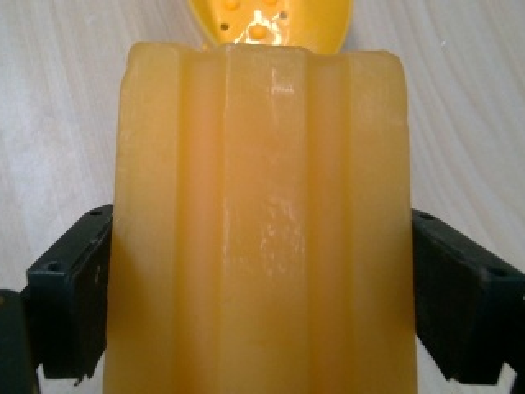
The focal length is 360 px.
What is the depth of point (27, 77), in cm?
19.9
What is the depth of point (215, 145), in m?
0.075
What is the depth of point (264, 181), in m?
0.073
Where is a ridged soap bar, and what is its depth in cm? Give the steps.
Location: (261, 276)
Edges: (115, 218), (409, 218)
Span in pixels = 409 - 115 = 294 px
Actual span: about 6.4 cm
Depth = focal length * actual span / span in pixels = 360 * 6.4 / 294 = 7.8 cm
